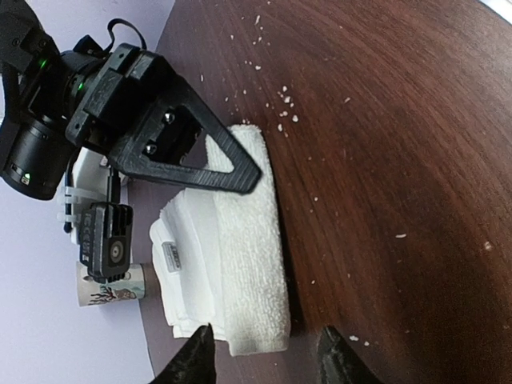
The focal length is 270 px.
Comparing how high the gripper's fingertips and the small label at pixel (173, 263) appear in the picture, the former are lower.
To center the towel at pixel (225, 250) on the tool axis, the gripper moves 2.1 centimetres to the left and 0.6 centimetres up.
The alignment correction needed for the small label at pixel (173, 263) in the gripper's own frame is 9.3 centimetres to the left and 7.7 centimetres down.
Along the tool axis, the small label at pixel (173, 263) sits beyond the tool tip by 14.3 centimetres.
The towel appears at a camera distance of 13.7 centimetres.
